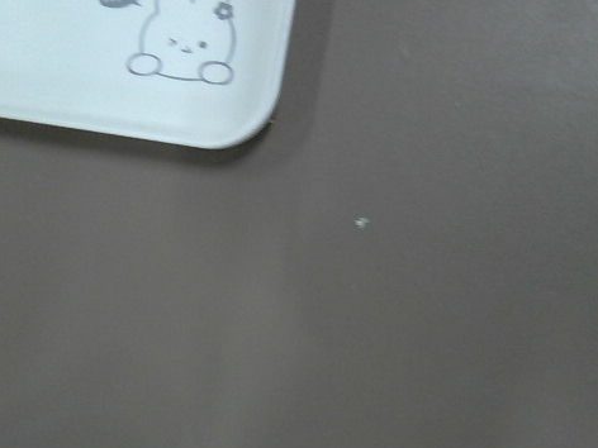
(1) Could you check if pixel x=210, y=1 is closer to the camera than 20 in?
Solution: Yes
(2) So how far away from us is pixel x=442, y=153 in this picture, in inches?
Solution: 11.0
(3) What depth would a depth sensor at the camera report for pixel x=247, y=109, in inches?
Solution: 11.8
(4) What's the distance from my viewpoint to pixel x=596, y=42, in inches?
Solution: 10.6
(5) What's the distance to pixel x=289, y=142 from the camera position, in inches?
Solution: 11.7
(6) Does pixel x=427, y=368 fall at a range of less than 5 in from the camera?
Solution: No
